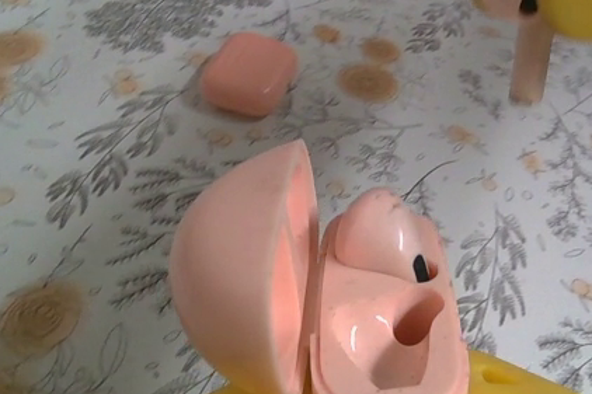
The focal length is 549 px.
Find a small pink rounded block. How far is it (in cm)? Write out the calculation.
Pixel: (247, 75)
Edge pixels: (209, 61), (288, 87)
Size in pixels = √((288 − 209)² + (87 − 61)²) = 83 px
Real size ≈ 4.5 cm
Depth = focal length × real size ÷ size in pixels = 549 × 4.5 ÷ 83 = 29.8 cm
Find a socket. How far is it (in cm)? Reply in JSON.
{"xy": [416, 324], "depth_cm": 8.1}
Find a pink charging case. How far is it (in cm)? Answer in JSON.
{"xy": [373, 330], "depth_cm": 7.6}
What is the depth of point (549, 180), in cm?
32.4
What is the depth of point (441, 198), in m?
0.294
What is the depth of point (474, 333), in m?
0.241
